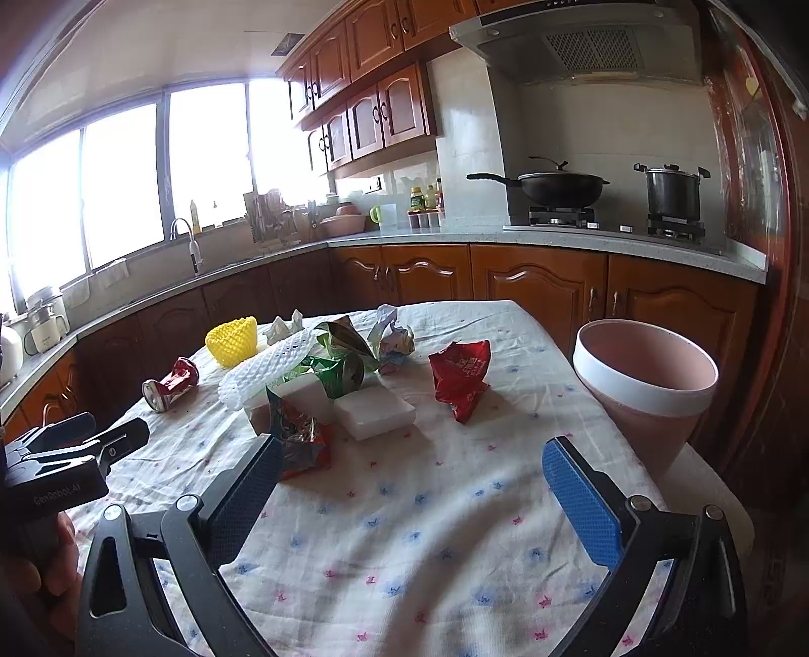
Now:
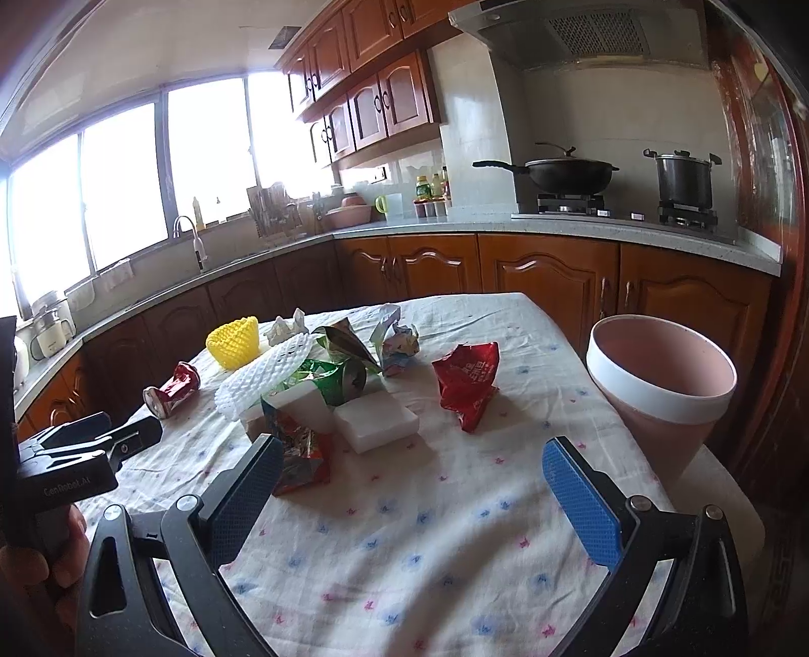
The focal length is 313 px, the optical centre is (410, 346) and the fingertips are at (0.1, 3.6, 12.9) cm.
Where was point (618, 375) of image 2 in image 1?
[602, 372]
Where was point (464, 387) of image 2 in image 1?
[458, 380]
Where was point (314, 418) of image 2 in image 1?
[315, 408]
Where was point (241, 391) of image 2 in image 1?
[246, 380]
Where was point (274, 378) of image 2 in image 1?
[278, 370]
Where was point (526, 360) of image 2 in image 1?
[515, 360]
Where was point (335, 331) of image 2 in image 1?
[338, 326]
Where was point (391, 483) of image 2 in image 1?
[389, 468]
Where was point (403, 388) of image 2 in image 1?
[398, 385]
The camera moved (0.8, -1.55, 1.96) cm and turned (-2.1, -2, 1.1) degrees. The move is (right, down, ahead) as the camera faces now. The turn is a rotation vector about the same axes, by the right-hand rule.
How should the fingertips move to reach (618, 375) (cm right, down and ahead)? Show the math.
Match in image 1: (602, 372)
Lens distortion: too large to triangulate
Depth by eye ≈ 24.9 cm
Right of the camera ≈ 19.9 cm
Down from the camera ≈ 2.7 cm
From the fingertips = (right, down, depth) − fingertips = (19.9, 2.7, 24.9) − (0.1, 3.6, 12.9) = (19.8, -0.9, 12.0) cm
Between the fingers? no
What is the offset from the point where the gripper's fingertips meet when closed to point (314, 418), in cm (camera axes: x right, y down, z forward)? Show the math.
Match in image 1: (315, 408)
Lens distortion: small
Corrected for the turn = (315, 408) rotated by (2.1, 2, -1.1) degrees = (328, 397)
Shift in y = 397 − 418 = -21 px
Pixels from centre = 397 − 346 = 51 px
Depth = (focal length × move down − pixels from centre × move ahead) / shift = (313 × (-1.55) − 51 × 1.96) / (-21) = (-485.15 − 99.96) / (-21) = -585.11 / (-21) = 27.9 cm
Right of the camera ≈ -9.1 cm
Down from the camera ≈ 6.8 cm
From the fingertips = (right, down, depth) − fingertips = (-9.1, 6.8, 27.9) − (0.1, 3.6, 12.9) = (-9.2, 3.2, 15.0) cm
Between the fingers? no
